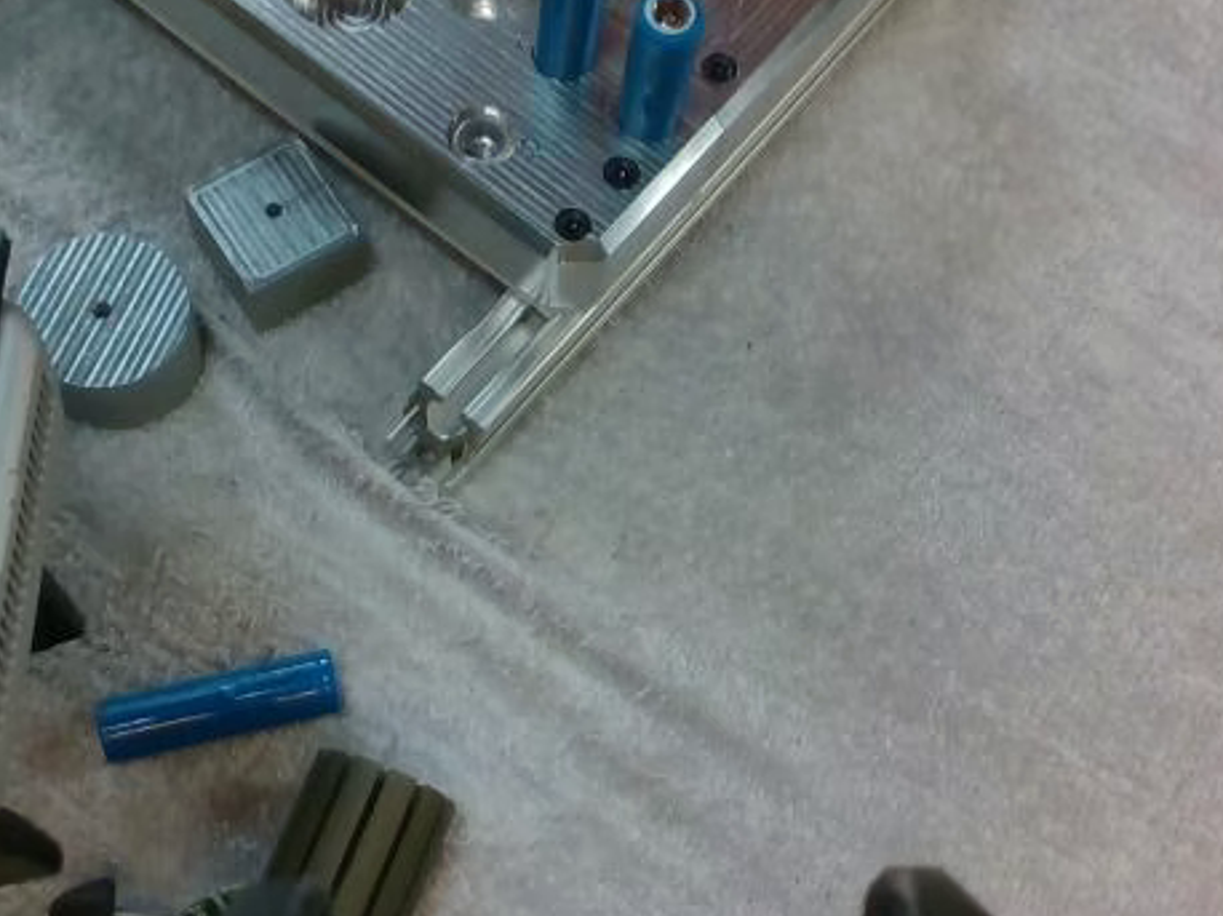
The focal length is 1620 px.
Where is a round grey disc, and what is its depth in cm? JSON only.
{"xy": [108, 305], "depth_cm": 46.7}
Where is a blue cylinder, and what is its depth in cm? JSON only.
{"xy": [198, 711], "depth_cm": 44.3}
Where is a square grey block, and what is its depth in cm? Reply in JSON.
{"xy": [273, 225], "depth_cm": 47.9}
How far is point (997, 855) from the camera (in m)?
0.457
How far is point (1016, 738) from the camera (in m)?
0.469
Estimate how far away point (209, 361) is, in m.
0.493
